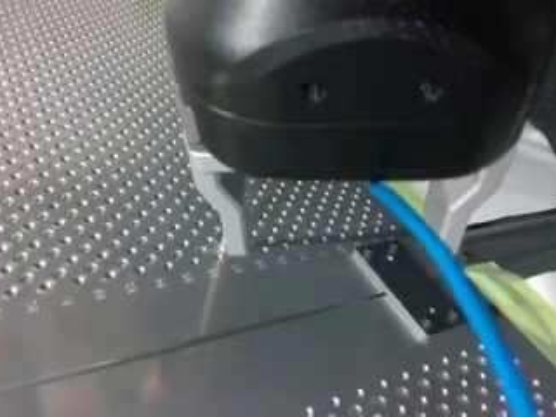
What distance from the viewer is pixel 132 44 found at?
671 millimetres

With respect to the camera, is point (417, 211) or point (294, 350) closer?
point (294, 350)

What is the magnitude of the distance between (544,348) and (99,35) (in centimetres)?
59.4

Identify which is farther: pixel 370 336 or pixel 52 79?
pixel 52 79

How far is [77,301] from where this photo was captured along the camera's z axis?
0.34 m

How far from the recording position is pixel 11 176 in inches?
16.58

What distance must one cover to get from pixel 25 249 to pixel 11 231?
20 millimetres

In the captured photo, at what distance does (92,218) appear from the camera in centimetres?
40.6

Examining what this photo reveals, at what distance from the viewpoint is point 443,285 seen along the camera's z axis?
0.44 m

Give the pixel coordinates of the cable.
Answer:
(464, 287)

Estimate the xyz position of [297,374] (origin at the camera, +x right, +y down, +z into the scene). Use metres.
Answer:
(0.013, 0.107, 0.336)

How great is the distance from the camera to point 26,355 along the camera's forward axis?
30.3cm

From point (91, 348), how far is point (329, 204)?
259 mm

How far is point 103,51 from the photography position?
24.90 inches

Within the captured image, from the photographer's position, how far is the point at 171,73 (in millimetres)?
634

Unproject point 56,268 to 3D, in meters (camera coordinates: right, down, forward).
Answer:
(-0.147, 0.040, 0.358)

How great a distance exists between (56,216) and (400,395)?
10.90 inches

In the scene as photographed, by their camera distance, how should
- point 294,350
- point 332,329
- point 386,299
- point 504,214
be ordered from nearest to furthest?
point 294,350 → point 332,329 → point 386,299 → point 504,214
